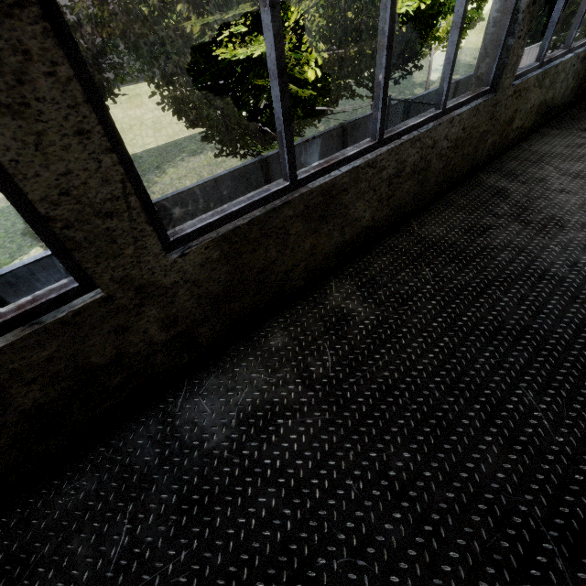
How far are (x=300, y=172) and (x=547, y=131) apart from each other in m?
4.92

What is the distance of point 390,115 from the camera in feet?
30.6

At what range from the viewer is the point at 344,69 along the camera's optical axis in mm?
7918

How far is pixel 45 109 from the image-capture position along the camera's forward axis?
996 mm

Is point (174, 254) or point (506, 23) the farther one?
point (506, 23)

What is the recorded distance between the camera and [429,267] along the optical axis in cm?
264

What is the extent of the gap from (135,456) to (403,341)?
6.21 ft

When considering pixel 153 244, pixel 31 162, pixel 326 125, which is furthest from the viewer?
pixel 326 125

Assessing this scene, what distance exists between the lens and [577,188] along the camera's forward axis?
10.9 ft

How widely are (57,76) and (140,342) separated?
1242mm

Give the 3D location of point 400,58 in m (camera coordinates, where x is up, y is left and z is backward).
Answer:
(11.22, -5.14, -14.00)

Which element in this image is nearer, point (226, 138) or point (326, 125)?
point (226, 138)

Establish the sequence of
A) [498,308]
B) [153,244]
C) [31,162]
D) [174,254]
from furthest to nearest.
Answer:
[498,308] > [174,254] > [153,244] > [31,162]

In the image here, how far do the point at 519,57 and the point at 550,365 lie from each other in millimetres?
3208

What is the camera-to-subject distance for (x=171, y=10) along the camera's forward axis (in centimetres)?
607

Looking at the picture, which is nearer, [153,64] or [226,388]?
[226,388]

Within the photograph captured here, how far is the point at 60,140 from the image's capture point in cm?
106

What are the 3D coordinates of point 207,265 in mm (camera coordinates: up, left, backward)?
(160, 508, -1740)

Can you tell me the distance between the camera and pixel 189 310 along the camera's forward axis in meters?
1.81

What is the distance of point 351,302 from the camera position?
2.45m

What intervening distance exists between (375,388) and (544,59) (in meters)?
4.80

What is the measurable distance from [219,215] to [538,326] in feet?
7.62

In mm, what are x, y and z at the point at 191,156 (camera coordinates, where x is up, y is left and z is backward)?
(8935, 6604, -19125)
